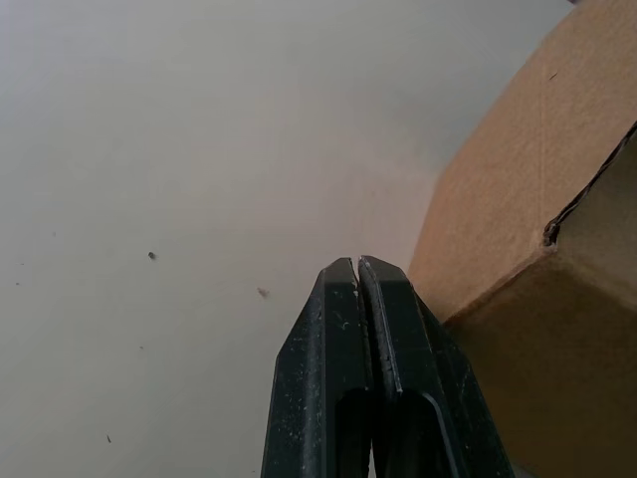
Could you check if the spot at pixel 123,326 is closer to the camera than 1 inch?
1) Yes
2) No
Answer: 2
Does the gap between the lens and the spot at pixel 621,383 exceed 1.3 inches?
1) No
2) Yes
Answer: 2
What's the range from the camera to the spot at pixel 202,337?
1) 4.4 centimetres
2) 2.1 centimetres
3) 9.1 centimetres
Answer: 3
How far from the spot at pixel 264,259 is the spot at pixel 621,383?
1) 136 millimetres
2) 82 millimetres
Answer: 2
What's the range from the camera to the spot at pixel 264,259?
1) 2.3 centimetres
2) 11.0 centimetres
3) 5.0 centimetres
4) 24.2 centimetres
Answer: 2
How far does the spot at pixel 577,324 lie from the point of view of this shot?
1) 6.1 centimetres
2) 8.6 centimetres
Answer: 1
